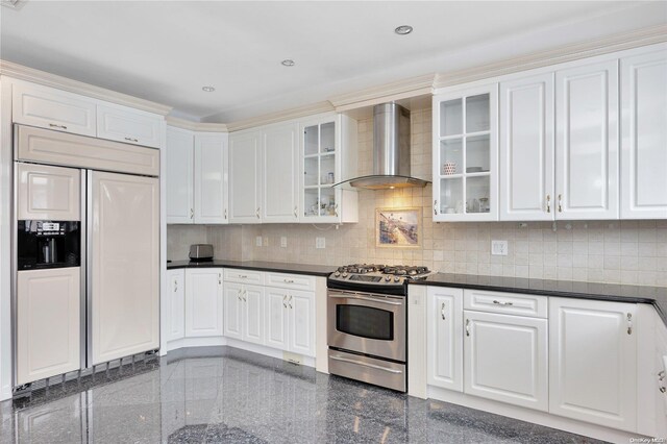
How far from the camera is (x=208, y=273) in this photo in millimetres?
4398

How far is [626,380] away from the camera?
2320 mm

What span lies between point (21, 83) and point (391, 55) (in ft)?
9.70

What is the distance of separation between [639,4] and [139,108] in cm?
412

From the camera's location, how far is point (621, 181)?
2521 millimetres

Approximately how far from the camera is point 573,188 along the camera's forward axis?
8.75ft

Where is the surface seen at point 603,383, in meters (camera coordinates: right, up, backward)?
(1.63, -0.97, -2.39)

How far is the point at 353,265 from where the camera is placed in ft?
12.4

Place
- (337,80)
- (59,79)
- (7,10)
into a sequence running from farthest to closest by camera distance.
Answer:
(337,80), (59,79), (7,10)

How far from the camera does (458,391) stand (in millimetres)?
2906

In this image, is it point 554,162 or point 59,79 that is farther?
point 59,79

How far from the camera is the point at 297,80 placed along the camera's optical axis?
397 centimetres

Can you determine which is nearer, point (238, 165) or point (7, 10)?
point (7, 10)

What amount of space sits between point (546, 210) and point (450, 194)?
2.37 ft

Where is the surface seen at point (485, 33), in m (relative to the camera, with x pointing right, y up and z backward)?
(1.16, 1.43, -3.02)

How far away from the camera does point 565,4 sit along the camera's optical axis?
2.63 m

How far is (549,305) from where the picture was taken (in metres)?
2.54

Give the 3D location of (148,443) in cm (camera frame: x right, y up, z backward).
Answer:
(-112, -134, -240)

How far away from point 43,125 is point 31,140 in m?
0.16

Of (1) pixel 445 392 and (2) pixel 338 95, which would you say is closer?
(1) pixel 445 392

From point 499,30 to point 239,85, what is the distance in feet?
8.11

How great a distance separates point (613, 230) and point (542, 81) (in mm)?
1158

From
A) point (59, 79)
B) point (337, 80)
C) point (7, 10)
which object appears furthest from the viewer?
point (337, 80)
